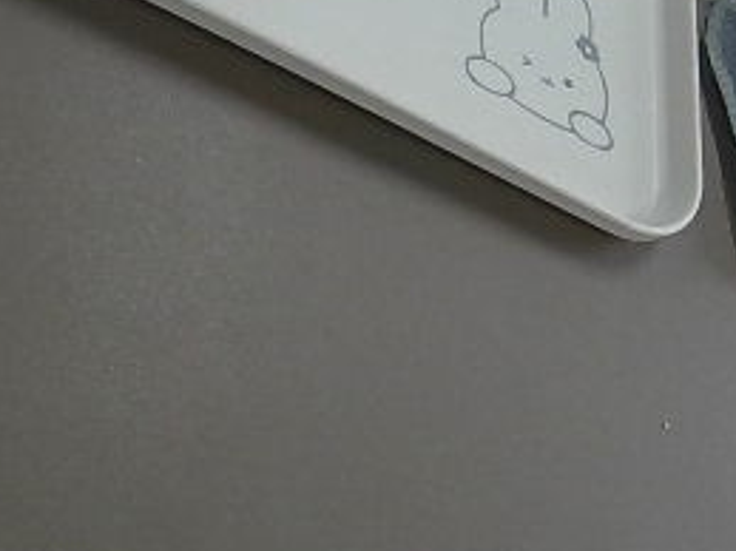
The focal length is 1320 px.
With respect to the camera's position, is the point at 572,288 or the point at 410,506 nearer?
the point at 410,506

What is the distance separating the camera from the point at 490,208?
38.6cm

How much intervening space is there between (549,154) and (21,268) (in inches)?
7.04

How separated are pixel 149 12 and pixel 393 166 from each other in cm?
7.8

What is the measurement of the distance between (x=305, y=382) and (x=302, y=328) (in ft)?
0.05

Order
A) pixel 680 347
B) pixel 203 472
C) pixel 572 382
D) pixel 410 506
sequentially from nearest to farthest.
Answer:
pixel 203 472, pixel 410 506, pixel 572 382, pixel 680 347

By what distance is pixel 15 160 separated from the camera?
30.3 centimetres

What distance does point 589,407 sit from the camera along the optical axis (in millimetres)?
376

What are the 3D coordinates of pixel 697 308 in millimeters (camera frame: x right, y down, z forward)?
(106, 11, 423)

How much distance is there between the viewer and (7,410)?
0.28 metres

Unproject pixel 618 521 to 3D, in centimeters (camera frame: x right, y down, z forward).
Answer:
(7.0, 6.9, 36.4)

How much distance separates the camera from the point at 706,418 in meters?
0.40

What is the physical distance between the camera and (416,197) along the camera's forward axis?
1.217 ft

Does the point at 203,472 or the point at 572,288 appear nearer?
the point at 203,472

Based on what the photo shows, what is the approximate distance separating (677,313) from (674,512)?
6.8 centimetres

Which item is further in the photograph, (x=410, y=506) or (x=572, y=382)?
(x=572, y=382)

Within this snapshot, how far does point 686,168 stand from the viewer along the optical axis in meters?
0.43

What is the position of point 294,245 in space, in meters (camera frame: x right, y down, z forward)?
(-0.019, -0.008, 0.339)

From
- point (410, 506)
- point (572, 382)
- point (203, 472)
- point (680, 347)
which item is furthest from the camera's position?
point (680, 347)

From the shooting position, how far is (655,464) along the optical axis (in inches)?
15.02

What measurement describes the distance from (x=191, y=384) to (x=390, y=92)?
10.8cm

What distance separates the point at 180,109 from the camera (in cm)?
33.7

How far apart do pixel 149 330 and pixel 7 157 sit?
0.165ft
